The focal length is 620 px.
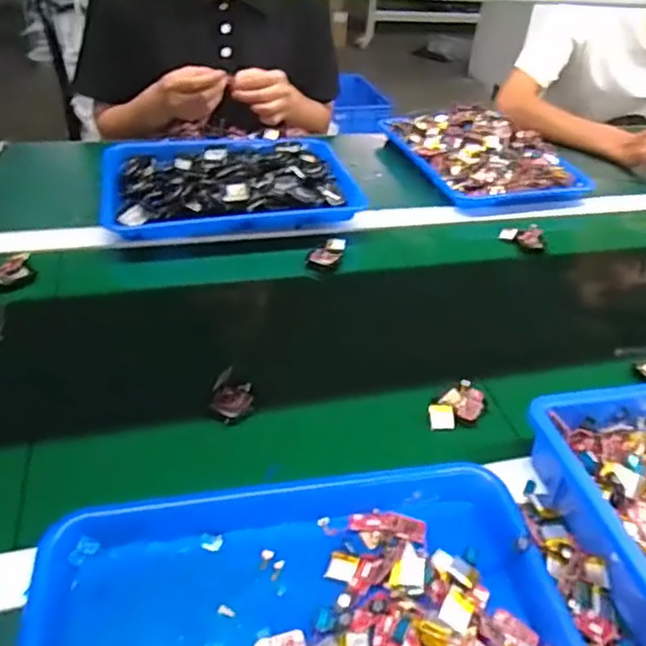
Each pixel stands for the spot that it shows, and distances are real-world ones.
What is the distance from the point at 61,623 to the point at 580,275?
3.985 ft

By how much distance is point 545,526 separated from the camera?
0.477 metres

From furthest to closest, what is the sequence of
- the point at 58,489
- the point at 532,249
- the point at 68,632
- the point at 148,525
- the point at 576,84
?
the point at 576,84
the point at 532,249
the point at 58,489
the point at 148,525
the point at 68,632

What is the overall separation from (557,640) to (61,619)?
31.0 centimetres

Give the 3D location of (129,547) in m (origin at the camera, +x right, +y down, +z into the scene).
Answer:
(-0.132, 0.154, 0.444)

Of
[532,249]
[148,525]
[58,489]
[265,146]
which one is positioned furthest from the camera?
[265,146]

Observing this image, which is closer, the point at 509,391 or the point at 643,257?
the point at 509,391

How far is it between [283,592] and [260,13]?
0.845m

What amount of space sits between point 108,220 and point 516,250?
20.23 inches

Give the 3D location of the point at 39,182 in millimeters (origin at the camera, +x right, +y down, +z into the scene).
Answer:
(-480, -240, 1063)

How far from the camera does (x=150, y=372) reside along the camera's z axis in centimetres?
128.3

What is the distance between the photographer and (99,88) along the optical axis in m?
1.008

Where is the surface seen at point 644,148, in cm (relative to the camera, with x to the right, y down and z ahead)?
(51.0, -27.8, 95.7)

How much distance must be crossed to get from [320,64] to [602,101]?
1.874 ft

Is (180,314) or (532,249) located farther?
(180,314)

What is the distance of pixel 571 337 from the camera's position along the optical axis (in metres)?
1.386

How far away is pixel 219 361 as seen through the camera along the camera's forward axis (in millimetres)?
1381

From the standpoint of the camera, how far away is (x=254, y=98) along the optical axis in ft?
3.010

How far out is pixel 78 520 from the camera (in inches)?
16.86

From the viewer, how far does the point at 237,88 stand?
0.909m

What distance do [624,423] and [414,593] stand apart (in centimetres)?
23.5

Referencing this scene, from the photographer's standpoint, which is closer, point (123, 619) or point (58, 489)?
point (123, 619)

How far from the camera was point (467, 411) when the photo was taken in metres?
0.559
